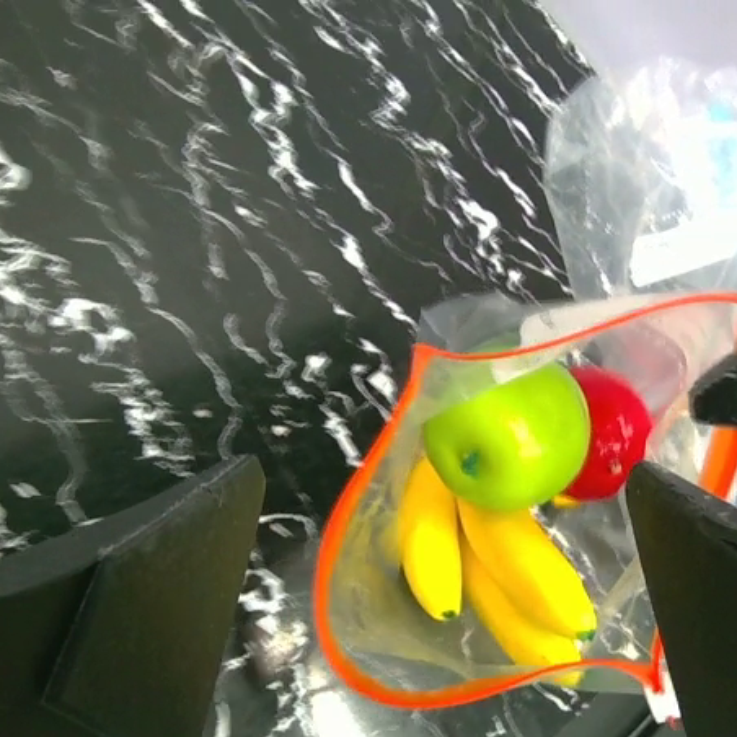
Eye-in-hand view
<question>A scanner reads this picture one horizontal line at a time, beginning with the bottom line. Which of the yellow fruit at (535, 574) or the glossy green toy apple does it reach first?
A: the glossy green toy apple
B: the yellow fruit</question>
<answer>B: the yellow fruit</answer>
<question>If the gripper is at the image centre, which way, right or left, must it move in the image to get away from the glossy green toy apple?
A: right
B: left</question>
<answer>B: left</answer>
